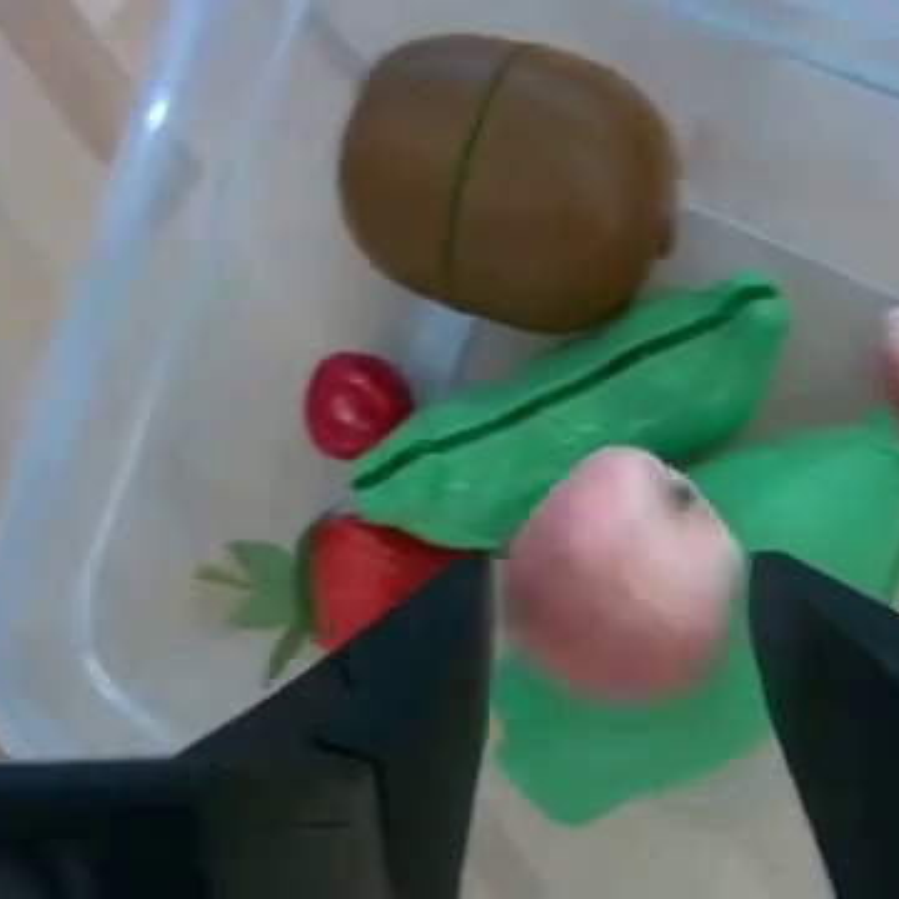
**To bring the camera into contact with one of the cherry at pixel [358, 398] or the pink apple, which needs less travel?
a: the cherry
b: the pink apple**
b

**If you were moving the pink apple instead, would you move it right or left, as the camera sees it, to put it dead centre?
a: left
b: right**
a

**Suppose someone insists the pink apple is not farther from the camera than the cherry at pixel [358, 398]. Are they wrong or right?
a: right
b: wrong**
a

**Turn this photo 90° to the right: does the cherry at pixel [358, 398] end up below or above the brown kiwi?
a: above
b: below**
a

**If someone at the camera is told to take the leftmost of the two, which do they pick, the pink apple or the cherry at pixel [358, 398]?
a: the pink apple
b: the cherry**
b

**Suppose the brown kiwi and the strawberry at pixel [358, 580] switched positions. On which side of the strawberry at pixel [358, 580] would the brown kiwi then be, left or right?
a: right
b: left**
b

